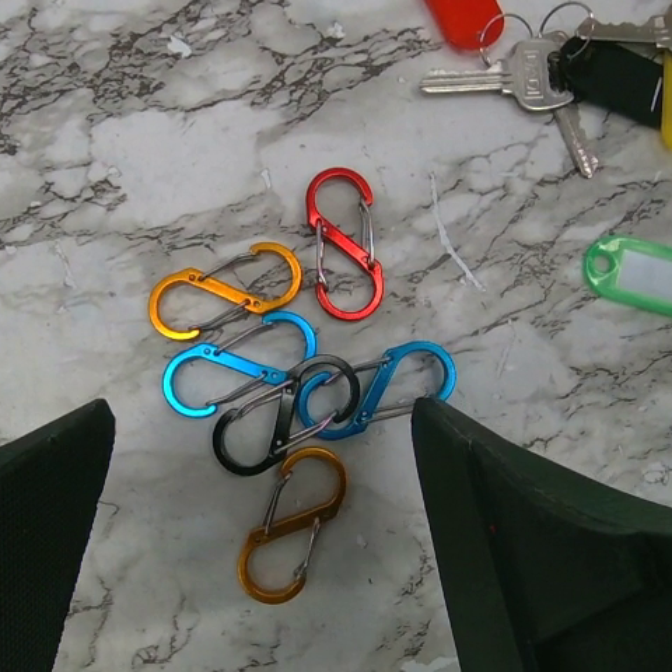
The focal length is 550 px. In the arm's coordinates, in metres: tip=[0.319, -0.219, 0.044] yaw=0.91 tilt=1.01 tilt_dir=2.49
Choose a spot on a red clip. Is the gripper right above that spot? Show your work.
Red clip: at (326, 231)
Going straight down, the gripper lands at: (266, 412)
Offset right in the image ≈ 0.020 m
Offset up in the image ≈ 0.059 m
Image right, in the arm's axes = (cos(yaw), sin(yaw)) = (cos(0.91), sin(0.91)) = (0.614, 0.790)
Image up, in the arm's axes = (-sin(yaw), cos(yaw)) = (-0.790, 0.614)
Move = offset right × image right + offset up × image up = 0.020 × (0.614, 0.790) + 0.059 × (-0.790, 0.614) = (-0.034, 0.052) m
Target = tip + move = (0.319, -0.219) + (-0.034, 0.052) = (0.285, -0.167) m
Distance to move = √((-0.034)² + 0.052²) = 0.062 m
Lined up (within 0.02 m)? 0.062 ≥ 0.02, so no
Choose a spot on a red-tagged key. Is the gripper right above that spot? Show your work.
Red-tagged key: at (466, 27)
Going straight down, the gripper lands at: (266, 412)
Offset right in the image ≈ 0.070 m
Offset up in the image ≈ 0.130 m
Image right, in the arm's axes = (cos(yaw), sin(yaw)) = (cos(0.91), sin(0.91)) = (0.614, 0.790)
Image up, in the arm's axes = (-sin(yaw), cos(yaw)) = (-0.790, 0.614)
Move = offset right × image right + offset up × image up = 0.070 × (0.614, 0.790) + 0.130 × (-0.790, 0.614) = (-0.060, 0.135) m
Target = tip + move = (0.319, -0.219) + (-0.060, 0.135) = (0.259, -0.084) m
Distance to move = √((-0.060)² + 0.135²) = 0.148 m
Lined up (within 0.02 m)? 0.148 ≥ 0.02, so no
